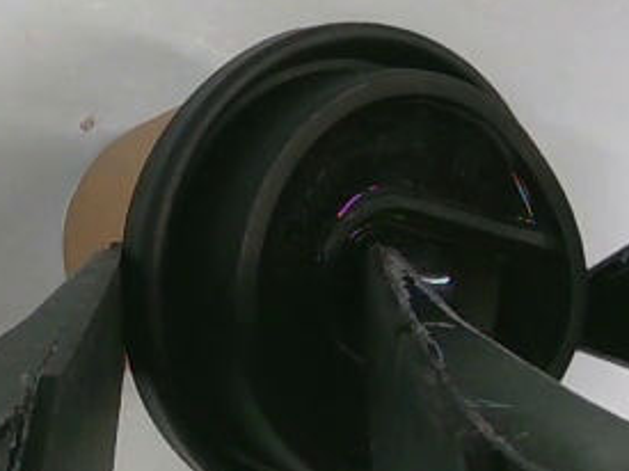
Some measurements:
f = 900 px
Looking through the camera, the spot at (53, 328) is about 10.5 cm away.
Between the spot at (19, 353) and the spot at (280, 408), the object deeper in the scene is the spot at (280, 408).
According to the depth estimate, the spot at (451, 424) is 8.2 cm from the camera.
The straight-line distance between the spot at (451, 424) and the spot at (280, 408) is 5.8 cm.
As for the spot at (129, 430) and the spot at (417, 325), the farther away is the spot at (129, 430).
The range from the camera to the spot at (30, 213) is 21.5 cm.
